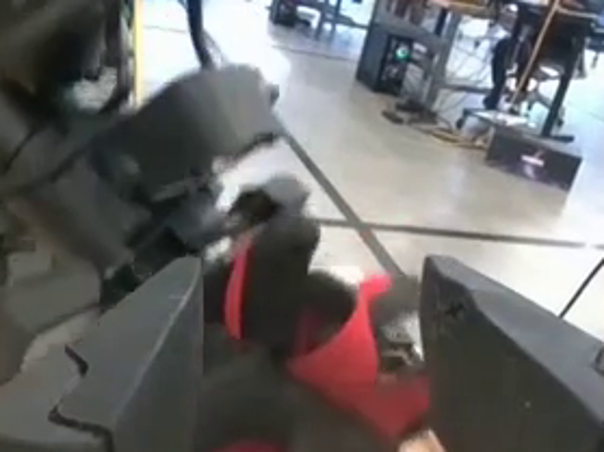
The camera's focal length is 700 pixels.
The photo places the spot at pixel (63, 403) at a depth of 0.2 ft.
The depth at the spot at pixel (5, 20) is 0.8 ft.
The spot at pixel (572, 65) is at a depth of 14.7 ft.
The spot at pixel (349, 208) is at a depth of 10.6 ft.
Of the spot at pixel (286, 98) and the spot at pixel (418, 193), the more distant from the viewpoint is the spot at pixel (286, 98).
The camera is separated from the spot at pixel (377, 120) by 15.4 ft.
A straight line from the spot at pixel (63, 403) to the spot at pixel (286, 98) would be 15.2 ft long.
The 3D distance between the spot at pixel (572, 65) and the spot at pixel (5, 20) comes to 15.5 ft.
